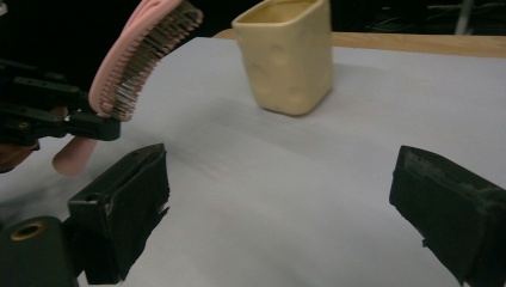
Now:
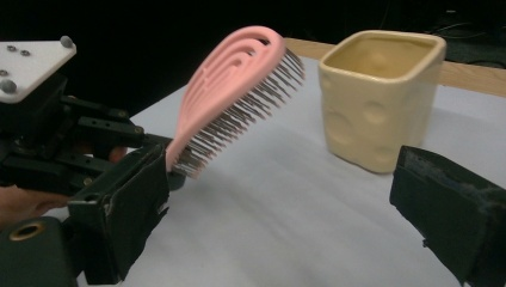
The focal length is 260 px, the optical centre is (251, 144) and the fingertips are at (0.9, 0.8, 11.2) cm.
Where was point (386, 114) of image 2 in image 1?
[286, 54]
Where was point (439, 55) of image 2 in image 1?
[323, 5]
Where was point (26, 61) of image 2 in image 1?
out of view
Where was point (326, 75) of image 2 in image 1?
[238, 31]
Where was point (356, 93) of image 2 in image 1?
[261, 41]
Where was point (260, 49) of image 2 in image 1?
out of view
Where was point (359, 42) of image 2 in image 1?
[270, 7]
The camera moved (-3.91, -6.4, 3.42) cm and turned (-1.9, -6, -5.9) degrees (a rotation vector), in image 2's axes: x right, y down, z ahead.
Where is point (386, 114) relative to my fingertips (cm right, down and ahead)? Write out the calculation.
Same point in image 1: (286, 54)
Lens distortion: small
With the camera's turn undone = (286, 54) rotated by (1.9, 6, 5.9) degrees = (325, 48)
Shift in y = 48 − 114 = -66 px
Pixels from centre = 48 − 144 = -96 px
Depth = (focal length × move down − pixels from centre × move ahead) / shift = (260 × (-6.4) − (-96) × 3.42) / (-66) = (-1664 − (-328.32)) / (-66) = -1335.68 / (-66) = 20.2 cm
Right of the camera = (x − centre x) × depth / focal length = (386 − 251) × 20.2 / 260 = 10.5 cm
Down from the camera = (y − centre y) × depth / focal length = (114 − 144) × 20.2 / 260 = -2.3 cm
Offset = (right, down, depth) − fingertips = (10.5, -2.3, 20.2) − (0.9, 0.8, 11.2) = (9.6, -3.1, 9.0) cm
Between the fingers? no
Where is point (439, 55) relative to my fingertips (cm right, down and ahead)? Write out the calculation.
Same point in image 1: (323, 5)
Lens distortion: small
With the camera's turn undone = (323, 5) rotated by (1.9, 6, 5.9) degrees = (370, -2)
Shift in x = 370 − 439 = -69 px
Pixels from centre = 370 − 251 = 119 px
Depth = (focal length × move right − pixels from centre × move ahead) / shift = (260 × (-3.91) − 119 × 3.42) / (-69) = (-1016.6 − 406.98) / (-69) = -1423.58 / (-69) = 20.6 cm
Right of the camera ≈ 15.1 cm
Down from the camera ≈ -7.1 cm
Offset = (right, down, depth) − fingertips = (15.1, -7.1, 20.6) − (0.9, 0.8, 11.2) = (14.2, -7.9, 9.4) cm
Between the fingers? no
